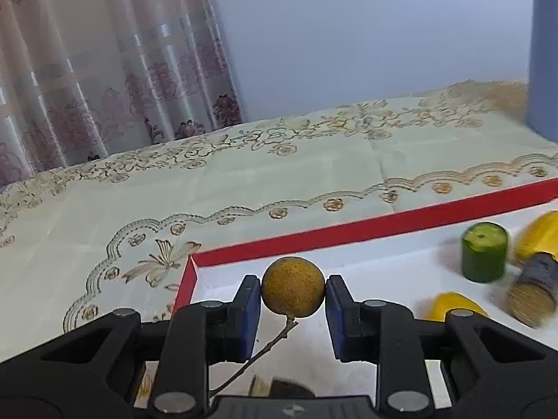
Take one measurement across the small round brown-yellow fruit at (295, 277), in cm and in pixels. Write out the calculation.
Actual size ≈ 2.2 cm
Endpoints: (286, 314), (300, 258)
Apparent size = sqrt((300 - 286)^2 + (314 - 258)^2) = 58 px
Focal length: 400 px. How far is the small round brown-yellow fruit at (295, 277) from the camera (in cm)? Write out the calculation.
Distance from the camera = focal length * actual size / apparent size = 400 * 2.2 / 58 = 15.2 cm
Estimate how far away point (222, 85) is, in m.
1.33
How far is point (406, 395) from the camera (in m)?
0.06
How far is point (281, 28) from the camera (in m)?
1.17
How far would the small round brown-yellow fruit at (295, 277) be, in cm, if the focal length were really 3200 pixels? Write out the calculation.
Distance from the camera = focal length * actual size / apparent size = 3200 * 2.2 / 58 = 121.4 cm
